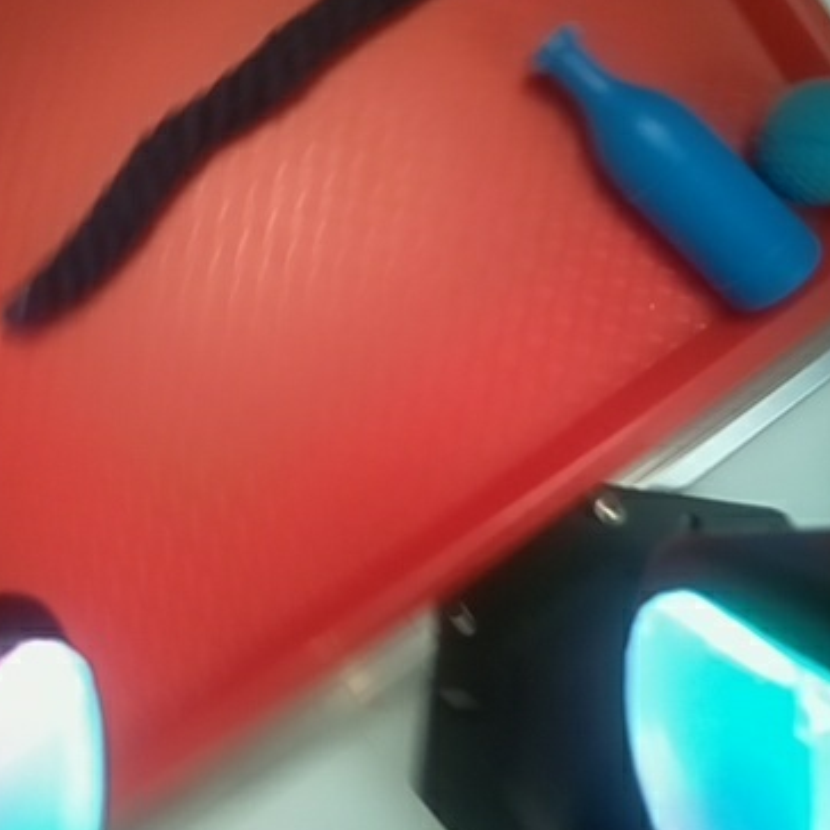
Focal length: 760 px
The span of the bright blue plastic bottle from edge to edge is 0.032 m.
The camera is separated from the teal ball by 0.231 m.
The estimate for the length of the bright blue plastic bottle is 0.115 m.
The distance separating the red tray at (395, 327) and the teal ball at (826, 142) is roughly 0.151 m.
